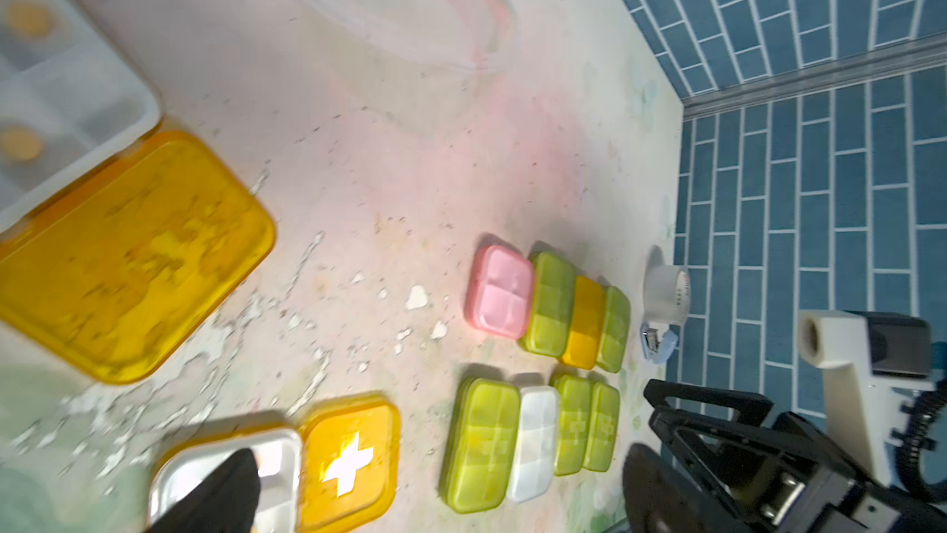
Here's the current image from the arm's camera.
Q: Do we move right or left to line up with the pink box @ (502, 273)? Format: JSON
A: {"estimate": "right"}
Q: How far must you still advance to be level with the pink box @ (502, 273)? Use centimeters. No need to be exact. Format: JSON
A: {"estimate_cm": 22}
